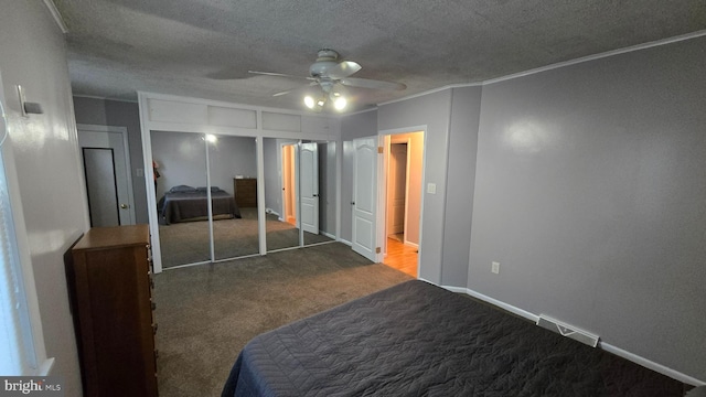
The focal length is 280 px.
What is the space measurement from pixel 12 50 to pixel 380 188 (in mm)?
3538

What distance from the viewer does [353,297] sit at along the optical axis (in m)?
3.20

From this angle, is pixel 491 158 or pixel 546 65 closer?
pixel 546 65

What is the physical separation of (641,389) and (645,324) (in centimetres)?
131

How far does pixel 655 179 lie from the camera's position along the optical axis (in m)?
2.02

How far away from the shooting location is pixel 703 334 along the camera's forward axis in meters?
1.88

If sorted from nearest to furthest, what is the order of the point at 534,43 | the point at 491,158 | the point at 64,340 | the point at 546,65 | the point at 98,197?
the point at 64,340 → the point at 534,43 → the point at 546,65 → the point at 491,158 → the point at 98,197

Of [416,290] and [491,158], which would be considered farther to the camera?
[491,158]

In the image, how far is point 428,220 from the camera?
3496mm

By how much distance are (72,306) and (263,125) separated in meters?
3.33

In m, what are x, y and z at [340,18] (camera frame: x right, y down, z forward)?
(-0.08, -1.09, 1.67)

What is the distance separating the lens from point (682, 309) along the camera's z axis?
1.95 metres

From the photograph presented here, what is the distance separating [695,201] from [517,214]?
1.15 m

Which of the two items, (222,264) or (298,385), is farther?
(222,264)

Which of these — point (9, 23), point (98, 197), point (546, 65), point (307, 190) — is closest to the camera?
point (9, 23)

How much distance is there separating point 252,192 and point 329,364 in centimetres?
376

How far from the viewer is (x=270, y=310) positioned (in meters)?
2.88

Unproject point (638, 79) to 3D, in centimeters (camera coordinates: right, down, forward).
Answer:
(212, -88, 205)

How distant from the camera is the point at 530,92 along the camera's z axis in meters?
2.63

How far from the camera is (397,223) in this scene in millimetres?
5828

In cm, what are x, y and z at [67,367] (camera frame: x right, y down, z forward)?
(-138, 82, 133)

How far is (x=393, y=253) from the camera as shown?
4.85 meters

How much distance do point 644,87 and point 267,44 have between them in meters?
2.81
